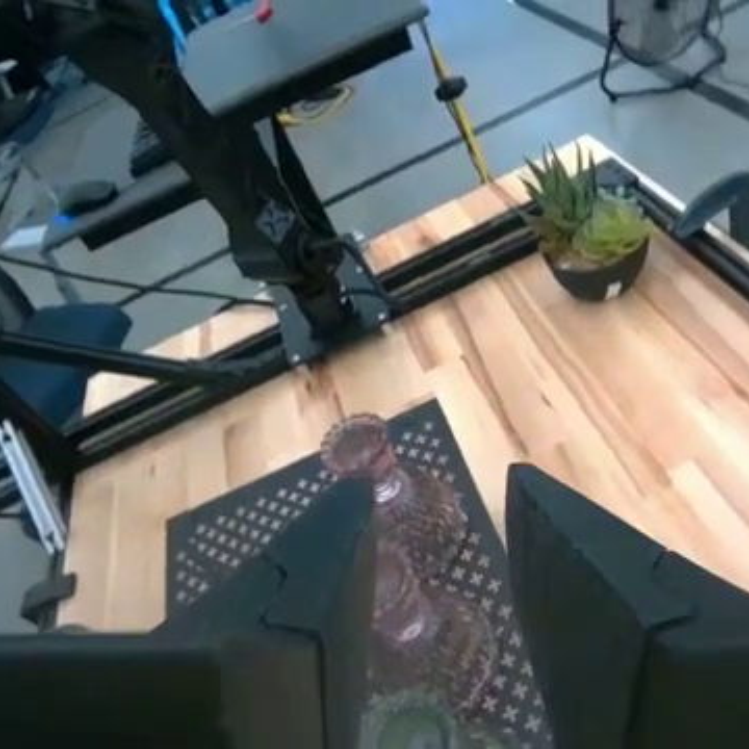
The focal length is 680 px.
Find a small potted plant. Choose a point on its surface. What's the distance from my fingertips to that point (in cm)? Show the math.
Where the fingertips would meet: pixel (446, 493), depth: about 10.9 cm
Small potted plant: pixel (587, 221), depth: about 64.5 cm
Forward = object depth - fingertip depth = 64.5 - 10.9 = 53.6 cm
Right of the fingertips: about 18.7 cm
Down from the fingertips: about -16.9 cm
Distance = sqrt(forward^2 + right^2 + down^2) = sqrt(53.6^2 + 18.7^2 + (-16.9)^2) = 59.2 cm
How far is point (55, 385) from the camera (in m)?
1.002
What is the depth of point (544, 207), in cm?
66.4
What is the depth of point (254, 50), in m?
1.267
